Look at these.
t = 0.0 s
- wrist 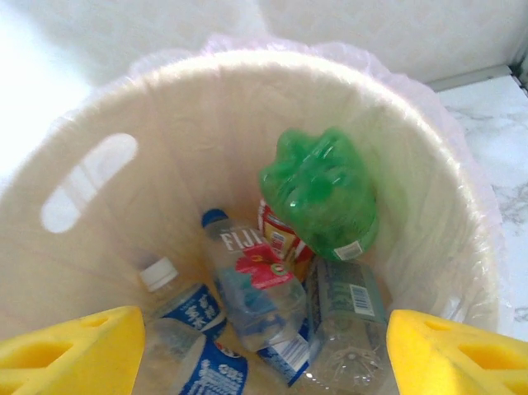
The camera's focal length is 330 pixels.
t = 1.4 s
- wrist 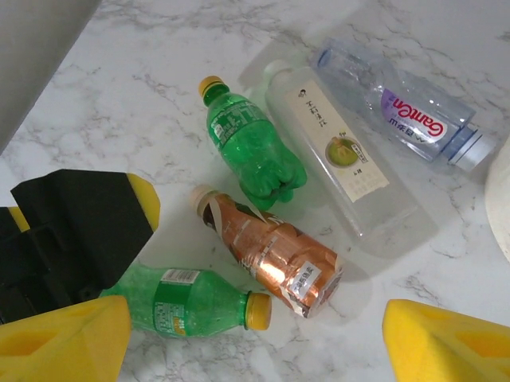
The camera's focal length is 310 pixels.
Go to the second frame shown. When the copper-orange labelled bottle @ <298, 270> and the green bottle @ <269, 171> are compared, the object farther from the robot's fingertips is the green bottle.
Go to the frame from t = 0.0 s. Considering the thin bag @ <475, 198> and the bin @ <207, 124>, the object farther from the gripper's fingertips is the bin.
